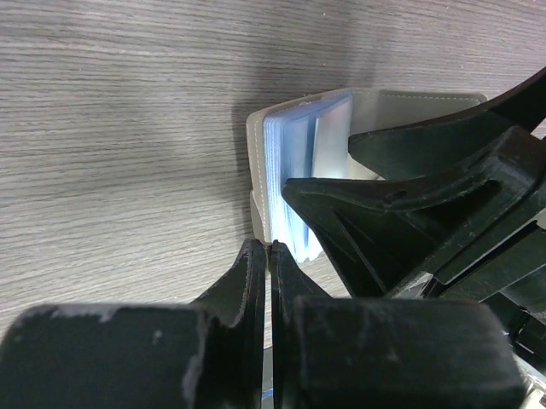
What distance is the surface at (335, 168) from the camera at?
Approximately 8.5 inches.
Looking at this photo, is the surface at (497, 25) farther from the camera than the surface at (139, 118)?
yes
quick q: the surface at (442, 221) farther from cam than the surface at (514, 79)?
no
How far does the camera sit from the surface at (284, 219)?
Roughly 7.9 inches from the viewpoint.
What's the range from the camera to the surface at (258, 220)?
7.9 inches from the camera.
